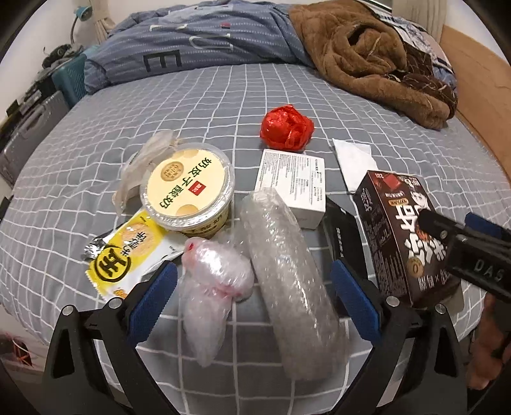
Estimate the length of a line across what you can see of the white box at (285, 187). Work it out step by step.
Physical size ≈ 6.8 cm
Edges: (256, 182), (325, 195)
Size in the image = √((325 − 256)² + (195 − 182)²) = 70 px
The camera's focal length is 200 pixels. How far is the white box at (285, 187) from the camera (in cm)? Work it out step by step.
Depth = focal length × physical size ÷ size in the image = 200 × 6.8 ÷ 70 = 19.4 cm
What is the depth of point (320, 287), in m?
0.12
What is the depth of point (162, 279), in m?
0.09
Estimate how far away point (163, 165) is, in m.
0.17
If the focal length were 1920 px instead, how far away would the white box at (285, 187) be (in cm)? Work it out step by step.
Depth = focal length × physical size ÷ size in the image = 1920 × 6.8 ÷ 70 = 186.5 cm
